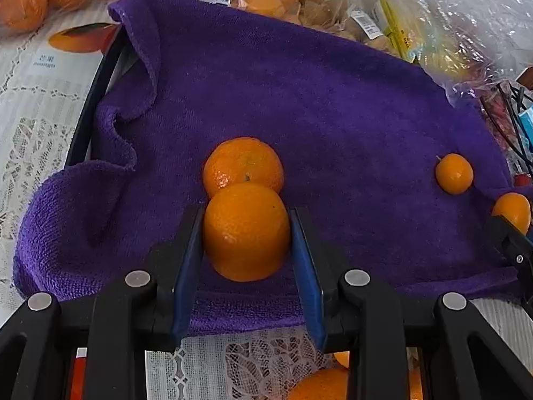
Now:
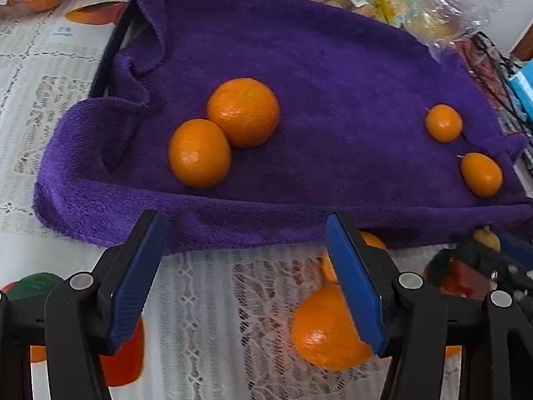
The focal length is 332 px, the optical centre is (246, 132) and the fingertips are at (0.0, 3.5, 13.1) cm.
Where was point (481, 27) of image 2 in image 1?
[504, 75]
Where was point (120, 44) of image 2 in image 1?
[107, 84]
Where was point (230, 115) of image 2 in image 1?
[227, 185]
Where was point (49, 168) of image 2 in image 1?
[26, 246]
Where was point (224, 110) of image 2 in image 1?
[222, 180]
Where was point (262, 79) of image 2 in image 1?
[264, 131]
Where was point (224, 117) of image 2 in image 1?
[221, 187]
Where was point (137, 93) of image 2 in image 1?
[124, 152]
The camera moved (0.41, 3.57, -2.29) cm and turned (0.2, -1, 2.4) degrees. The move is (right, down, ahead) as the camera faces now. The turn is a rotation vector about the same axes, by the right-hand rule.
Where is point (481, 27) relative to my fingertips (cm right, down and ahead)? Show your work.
In image 1: (504, 75)
Lens distortion: too large to triangulate
Depth by eye: about 20.8 cm
Right of the camera: about 19.0 cm
Down from the camera: about -8.5 cm
Offset = (right, down, depth) - fingertips = (19.0, -8.5, 20.8) - (0.0, 3.5, 13.1) = (19.0, -12.0, 7.7) cm
Between the fingers? no
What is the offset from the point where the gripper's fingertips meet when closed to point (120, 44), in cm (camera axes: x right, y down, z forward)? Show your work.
In image 1: (107, 84)
Lens distortion: too large to triangulate
Depth by eye: about 19.9 cm
Right of the camera: about -8.2 cm
Down from the camera: about -5.7 cm
Offset = (right, down, depth) - fingertips = (-8.2, -5.7, 19.9) - (0.0, 3.5, 13.1) = (-8.2, -9.2, 6.8) cm
Between the fingers? no
